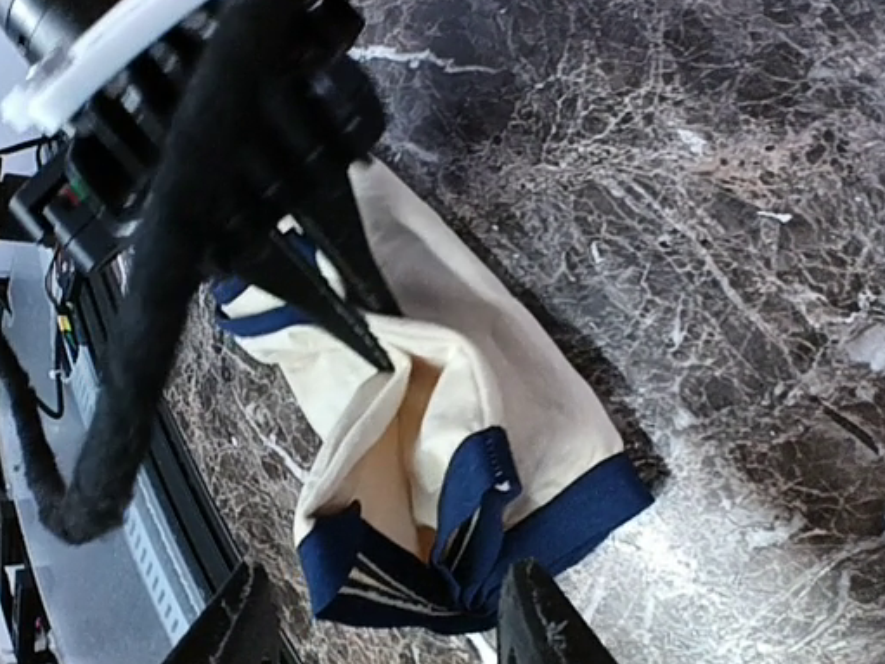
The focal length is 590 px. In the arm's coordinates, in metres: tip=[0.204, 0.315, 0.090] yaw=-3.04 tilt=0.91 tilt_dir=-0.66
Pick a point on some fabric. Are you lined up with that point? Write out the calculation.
Fabric: pixel (466, 462)
Going straight down, the gripper lands at: (564, 537)
Error right in the picture: about -0.015 m
Error up in the picture: about 0.023 m
Picture right, in the arm's axes = (cos(yaw), sin(yaw)) = (cos(-3.04), sin(-3.04)) = (-0.995, -0.101)
Picture up, in the arm's axes = (-sin(yaw), cos(yaw)) = (0.101, -0.995)
Move = error right * picture right + error up * picture up = -0.015 * (-0.995, -0.101) + 0.023 * (0.101, -0.995) = (0.017, -0.021) m
Goal = tip + move = (0.204, 0.315) + (0.017, -0.021) = (0.221, 0.294) m
Length of the move = sqrt(0.017^2 + (-0.021)^2) = 0.027 m
Lined up (within 0.02 m)? 0.027 >= 0.02, so no
